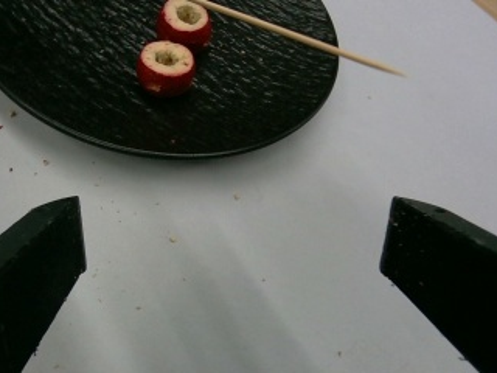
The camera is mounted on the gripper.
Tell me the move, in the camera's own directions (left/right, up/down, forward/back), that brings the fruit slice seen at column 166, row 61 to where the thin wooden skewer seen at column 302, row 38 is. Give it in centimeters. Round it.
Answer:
8 centimetres right / 3 centimetres up / 3 centimetres forward
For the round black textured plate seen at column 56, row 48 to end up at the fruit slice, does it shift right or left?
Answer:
right
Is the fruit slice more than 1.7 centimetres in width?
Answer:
yes
